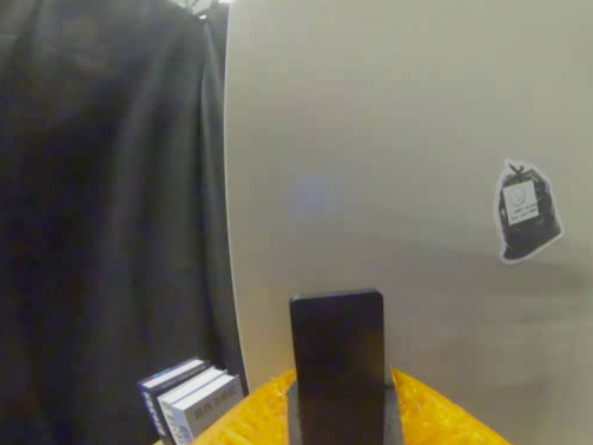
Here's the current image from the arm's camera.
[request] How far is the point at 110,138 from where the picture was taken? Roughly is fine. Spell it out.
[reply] seventy-five centimetres
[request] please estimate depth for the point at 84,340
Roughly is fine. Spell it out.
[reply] sixty-seven centimetres
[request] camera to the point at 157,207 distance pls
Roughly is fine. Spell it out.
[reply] eighty-seven centimetres
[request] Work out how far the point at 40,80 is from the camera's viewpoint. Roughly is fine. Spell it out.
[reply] fifty-seven centimetres
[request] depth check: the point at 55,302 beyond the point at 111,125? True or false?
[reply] false
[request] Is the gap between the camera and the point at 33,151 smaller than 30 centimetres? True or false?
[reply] false
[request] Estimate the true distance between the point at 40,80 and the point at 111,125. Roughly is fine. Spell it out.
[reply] twenty-one centimetres
